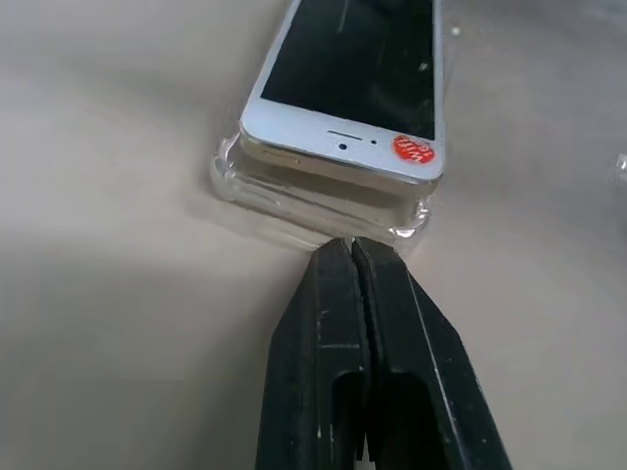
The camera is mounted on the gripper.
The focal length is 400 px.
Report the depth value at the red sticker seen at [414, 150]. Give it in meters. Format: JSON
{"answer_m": 0.107}

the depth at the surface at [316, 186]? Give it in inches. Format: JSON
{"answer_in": 4.4}

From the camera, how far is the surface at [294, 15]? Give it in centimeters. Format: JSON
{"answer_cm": 13.2}

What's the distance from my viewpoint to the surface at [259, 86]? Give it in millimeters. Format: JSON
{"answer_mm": 112}

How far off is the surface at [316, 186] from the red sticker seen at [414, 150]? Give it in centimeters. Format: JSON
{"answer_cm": 2.8}

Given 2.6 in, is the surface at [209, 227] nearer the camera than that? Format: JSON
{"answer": false}

